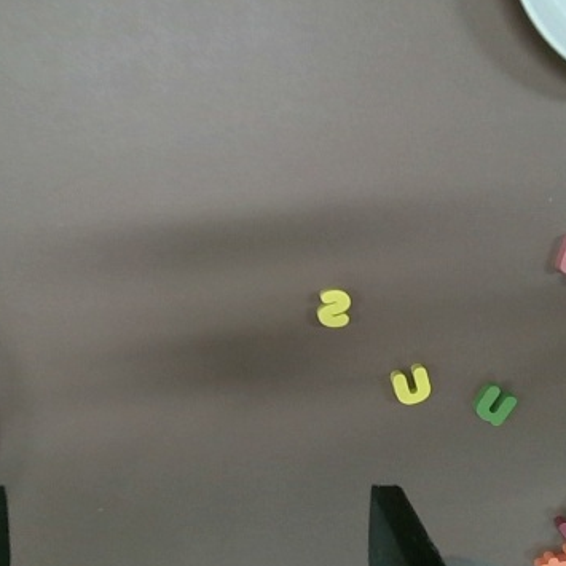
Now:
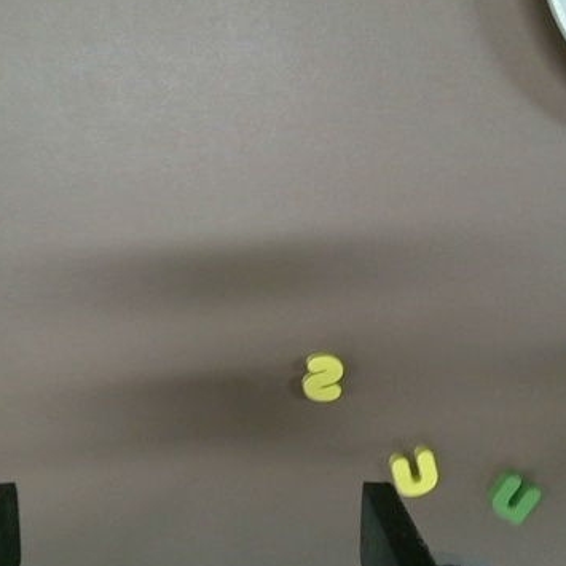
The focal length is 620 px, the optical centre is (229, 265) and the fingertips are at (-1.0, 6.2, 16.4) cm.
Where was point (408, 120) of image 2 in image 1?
[401, 91]
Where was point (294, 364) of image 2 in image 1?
[310, 297]
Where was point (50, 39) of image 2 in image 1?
[101, 32]
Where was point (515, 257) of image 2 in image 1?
[492, 204]
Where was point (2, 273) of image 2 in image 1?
[69, 229]
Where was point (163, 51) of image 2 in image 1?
[195, 40]
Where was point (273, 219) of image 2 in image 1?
[290, 177]
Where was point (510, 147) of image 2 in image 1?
[486, 112]
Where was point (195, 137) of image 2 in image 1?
[223, 111]
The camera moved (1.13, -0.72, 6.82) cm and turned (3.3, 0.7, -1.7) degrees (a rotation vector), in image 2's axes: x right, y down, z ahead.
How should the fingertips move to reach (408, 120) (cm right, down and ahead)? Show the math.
In image 1: (401, 91)
Lens distortion: small
Without the rotation = (401, 91) rotated by (-3.3, -0.7, 1.7) degrees = (395, 134)
Parallax in y = 134 - 120 = 14 px
Pixels from centre = 134 - 265 = -131 px
Depth = (focal length · move down - pixels from centre · move ahead) / parallax = (620 · (-0.72) - (-131) · 6.82) / 14 = (-446.4 - (-893.42)) / 14 = 447.02 / 14 = 31.9 cm
Right of the camera = (x - centre x) · depth / focal length = (408 - 229) · 31.9 / 620 = 9.2 cm
Down from the camera = (y - centre y) · depth / focal length = (120 - 265) · 31.9 / 620 = -7.5 cm
Offset = (right, down, depth) - fingertips = (9.2, -7.5, 31.9) - (-1.0, 6.2, 16.4) = (10.2, -13.7, 15.5) cm
Between the fingers? no
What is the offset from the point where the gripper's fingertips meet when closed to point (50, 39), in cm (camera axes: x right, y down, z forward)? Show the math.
In image 1: (101, 32)
Lens distortion: small
Without the rotation = (101, 32) rotated by (-3.3, -0.7, 1.7) degrees = (102, 68)
Parallax in x = 102 - 50 = 52 px
Pixels from centre = 102 - 229 = -127 px
Depth = (focal length · move right - pixels from centre · move ahead) / parallax = (620 · 1.13 - (-127) · 6.82) / 52 = (700.6 - (-866.14)) / 52 = 1566.74 / 52 = 30.1 cm
Right of the camera = (x - centre x) · depth / focal length = (50 - 229) · 30.1 / 620 = -8.7 cm
Down from the camera = (y - centre y) · depth / focal length = (39 - 265) · 30.1 / 620 = -11.0 cm
Offset = (right, down, depth) - fingertips = (-8.7, -11.0, 30.1) - (-1.0, 6.2, 16.4) = (-7.7, -17.2, 13.7) cm
Between the fingers? no
